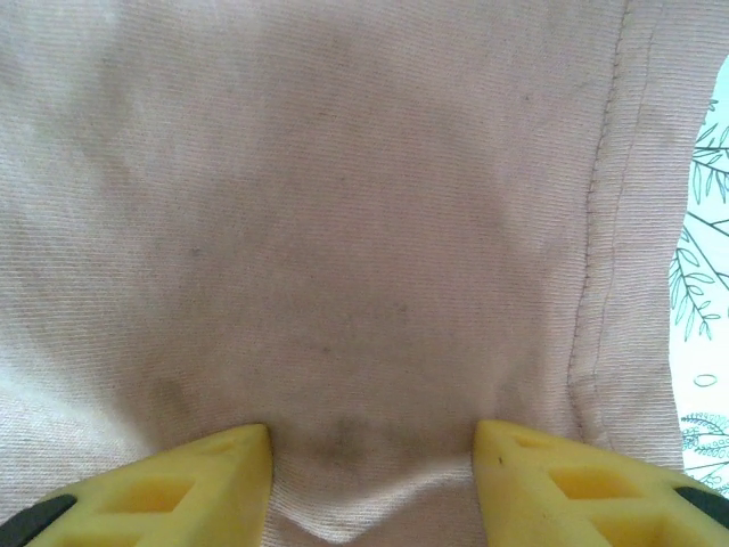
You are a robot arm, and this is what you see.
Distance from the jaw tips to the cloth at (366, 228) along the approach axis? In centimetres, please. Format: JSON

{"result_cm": 1.5}

